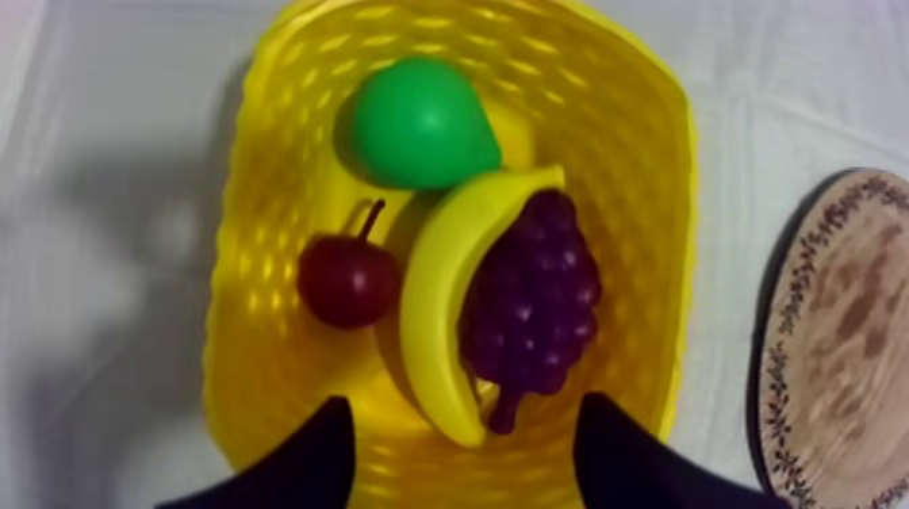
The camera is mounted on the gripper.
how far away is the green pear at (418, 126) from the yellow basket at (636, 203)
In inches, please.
Close to 4.4 inches.

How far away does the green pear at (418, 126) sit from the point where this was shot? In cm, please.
Its depth is about 25.0 centimeters.

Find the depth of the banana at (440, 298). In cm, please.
Looks like 25.7 centimeters.

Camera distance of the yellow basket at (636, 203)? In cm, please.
It's 24.2 centimeters away.

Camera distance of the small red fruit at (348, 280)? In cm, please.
It's 25.4 centimeters away.

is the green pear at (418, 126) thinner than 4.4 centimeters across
no

